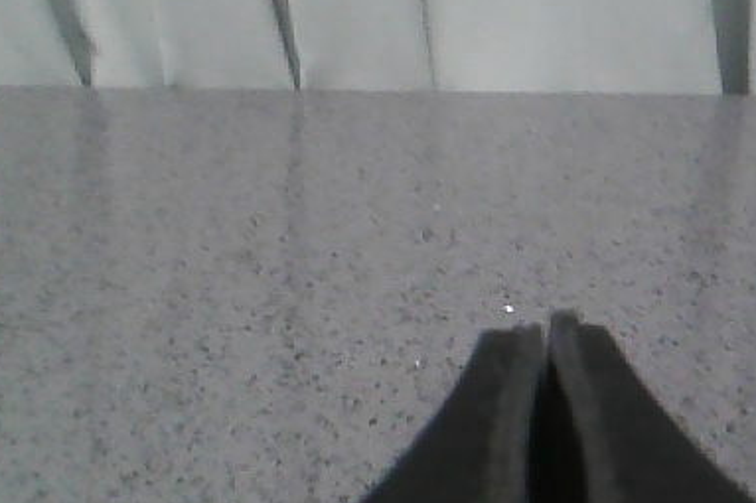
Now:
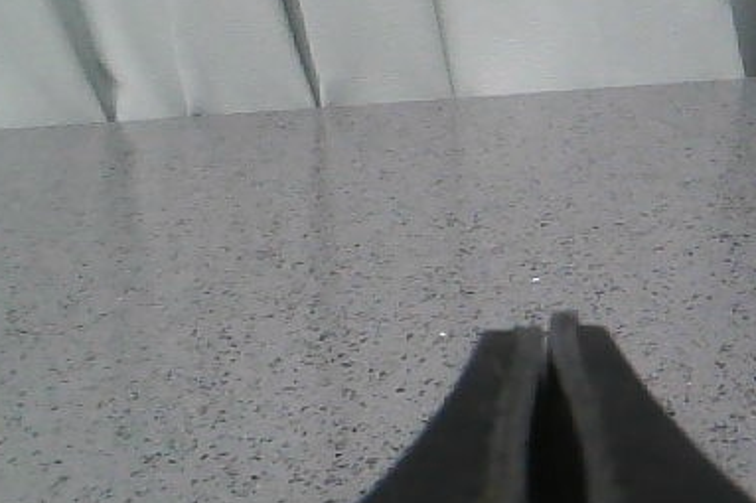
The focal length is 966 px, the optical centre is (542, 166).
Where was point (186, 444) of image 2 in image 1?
[162, 465]
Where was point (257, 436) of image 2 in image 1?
[232, 462]
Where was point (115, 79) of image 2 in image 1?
[94, 47]
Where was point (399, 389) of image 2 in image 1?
[372, 421]
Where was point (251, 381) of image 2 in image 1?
[227, 399]
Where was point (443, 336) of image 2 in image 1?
[416, 364]
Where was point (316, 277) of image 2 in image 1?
[293, 287]
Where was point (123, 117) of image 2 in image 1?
[99, 83]
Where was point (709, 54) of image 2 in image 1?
[689, 65]
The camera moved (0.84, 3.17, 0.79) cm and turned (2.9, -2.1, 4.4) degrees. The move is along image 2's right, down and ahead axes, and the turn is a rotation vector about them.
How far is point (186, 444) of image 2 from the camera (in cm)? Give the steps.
Same point in image 1: (162, 465)
Lens distortion: small
With the camera's turn undone = (162, 465) rotated by (-2.9, 2.1, -4.4) degrees = (222, 542)
Parallax in y = 542 - 444 = 98 px
Pixels from centre = 542 - 166 = 376 px
Depth = (focal length · move down - pixels from centre · move ahead) / parallax = (966 · 3.17 - 376 · 0.79) / 98 = (3062.22 - 297.04) / 98 = 2765.18 / 98 = 28.2 cm
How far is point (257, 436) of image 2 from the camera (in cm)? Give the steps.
Same point in image 1: (232, 462)
Lens distortion: small
With the camera's turn undone = (232, 462) rotated by (-2.9, 2.1, -4.4) degrees = (291, 535)
Parallax in y = 535 - 436 = 99 px
Pixels from centre = 535 - 166 = 369 px
Depth = (focal length · move down - pixels from centre · move ahead) / parallax = (966 · 3.17 - 369 · 0.79) / 99 = (3062.22 - 291.51) / 99 = 2770.71 / 99 = 28.0 cm
